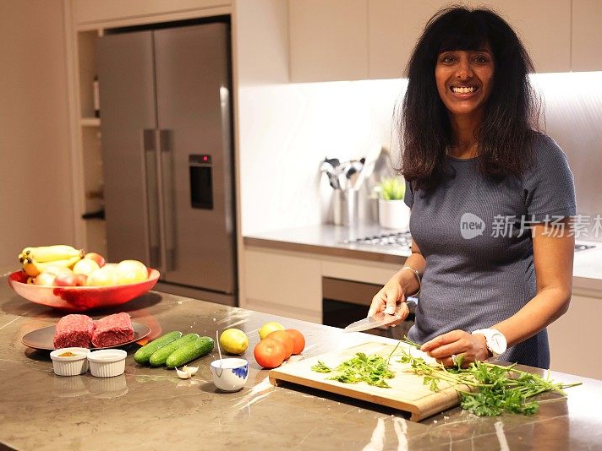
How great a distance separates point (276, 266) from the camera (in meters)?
3.78

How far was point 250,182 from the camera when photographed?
3899 mm

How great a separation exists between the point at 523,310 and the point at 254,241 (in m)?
2.09

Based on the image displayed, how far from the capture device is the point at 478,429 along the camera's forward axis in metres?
1.46

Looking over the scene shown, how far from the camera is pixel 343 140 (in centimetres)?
434

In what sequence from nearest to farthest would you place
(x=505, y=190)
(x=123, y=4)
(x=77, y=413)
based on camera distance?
(x=77, y=413) < (x=505, y=190) < (x=123, y=4)

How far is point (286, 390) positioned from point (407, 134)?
0.85 meters

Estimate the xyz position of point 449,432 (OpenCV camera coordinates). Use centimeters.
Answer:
(26, 36, 146)

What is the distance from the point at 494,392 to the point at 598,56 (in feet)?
5.91

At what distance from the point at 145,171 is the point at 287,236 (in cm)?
84

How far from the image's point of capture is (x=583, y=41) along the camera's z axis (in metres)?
3.01

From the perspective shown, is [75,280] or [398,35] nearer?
[75,280]

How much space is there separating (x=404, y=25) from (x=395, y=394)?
7.48 ft

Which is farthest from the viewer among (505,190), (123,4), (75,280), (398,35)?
(123,4)

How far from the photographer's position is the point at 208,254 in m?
3.98

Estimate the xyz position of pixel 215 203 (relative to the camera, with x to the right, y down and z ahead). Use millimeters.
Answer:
(-396, -104, 3916)

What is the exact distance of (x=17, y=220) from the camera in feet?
16.0

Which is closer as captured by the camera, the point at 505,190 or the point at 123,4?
the point at 505,190

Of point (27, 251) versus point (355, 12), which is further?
point (355, 12)

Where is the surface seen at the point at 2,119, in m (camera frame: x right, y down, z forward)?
(-1.67, -0.59, 4.75)

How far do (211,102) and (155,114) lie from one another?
0.39 meters

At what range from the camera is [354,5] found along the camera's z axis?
3693 mm

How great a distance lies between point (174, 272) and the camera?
13.6 ft
